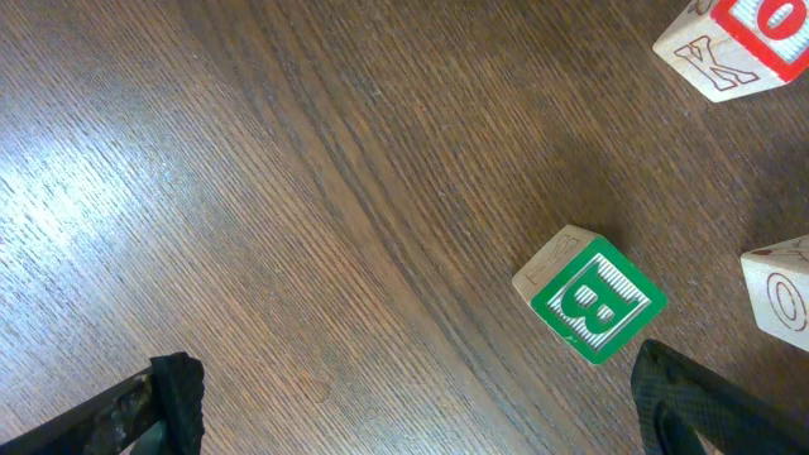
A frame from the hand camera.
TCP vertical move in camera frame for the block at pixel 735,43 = up
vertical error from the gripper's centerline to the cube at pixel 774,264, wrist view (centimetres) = up by 0.4
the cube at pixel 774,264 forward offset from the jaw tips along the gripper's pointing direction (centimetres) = 4.2
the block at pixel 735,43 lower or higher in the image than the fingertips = higher
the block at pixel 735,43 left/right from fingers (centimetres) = right by 9.1
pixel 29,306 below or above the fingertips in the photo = above
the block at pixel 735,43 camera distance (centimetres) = 11.1
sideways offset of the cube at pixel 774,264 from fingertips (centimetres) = right by 11.9
